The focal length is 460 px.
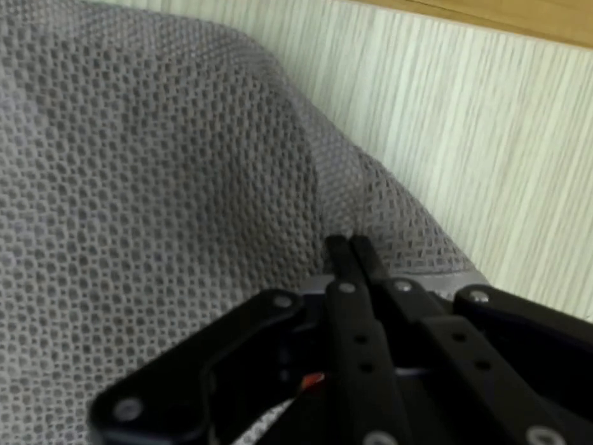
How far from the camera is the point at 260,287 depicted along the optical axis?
0.596 ft

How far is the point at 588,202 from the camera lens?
0.754ft

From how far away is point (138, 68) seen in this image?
0.178m

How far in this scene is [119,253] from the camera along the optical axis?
0.174 metres

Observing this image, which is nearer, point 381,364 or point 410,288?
point 381,364

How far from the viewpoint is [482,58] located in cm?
20.9

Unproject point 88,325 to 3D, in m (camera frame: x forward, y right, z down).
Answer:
(0.173, -0.080, 0.040)

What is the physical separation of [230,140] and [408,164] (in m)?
0.083

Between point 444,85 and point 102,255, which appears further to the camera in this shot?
point 444,85

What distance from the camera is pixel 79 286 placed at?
17.2cm

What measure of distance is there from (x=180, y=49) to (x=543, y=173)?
0.172 meters

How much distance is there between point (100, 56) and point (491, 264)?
0.197 meters

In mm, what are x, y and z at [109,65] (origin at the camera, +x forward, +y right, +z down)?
(177, -74, -62)

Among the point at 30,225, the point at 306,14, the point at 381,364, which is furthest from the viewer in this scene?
the point at 306,14

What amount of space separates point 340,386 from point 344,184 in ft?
0.336

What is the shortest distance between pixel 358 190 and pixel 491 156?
0.081 meters

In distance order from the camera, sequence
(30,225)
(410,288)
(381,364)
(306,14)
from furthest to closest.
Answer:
(306,14) > (30,225) > (410,288) > (381,364)

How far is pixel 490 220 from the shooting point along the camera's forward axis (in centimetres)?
22.5

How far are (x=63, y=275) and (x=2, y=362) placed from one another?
41mm

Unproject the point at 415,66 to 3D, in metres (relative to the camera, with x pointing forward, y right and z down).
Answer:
(0.205, 0.051, -0.068)

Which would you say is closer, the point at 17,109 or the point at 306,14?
the point at 17,109

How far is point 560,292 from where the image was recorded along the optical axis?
237mm

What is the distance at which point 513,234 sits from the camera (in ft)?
0.747
